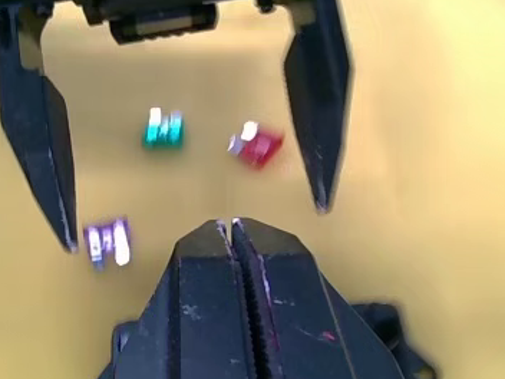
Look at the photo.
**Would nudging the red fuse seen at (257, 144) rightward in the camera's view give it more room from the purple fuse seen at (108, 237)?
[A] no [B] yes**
B

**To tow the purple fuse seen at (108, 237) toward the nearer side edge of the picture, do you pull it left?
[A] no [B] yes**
B

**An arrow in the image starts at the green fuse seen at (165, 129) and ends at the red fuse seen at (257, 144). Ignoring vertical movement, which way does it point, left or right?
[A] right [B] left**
A

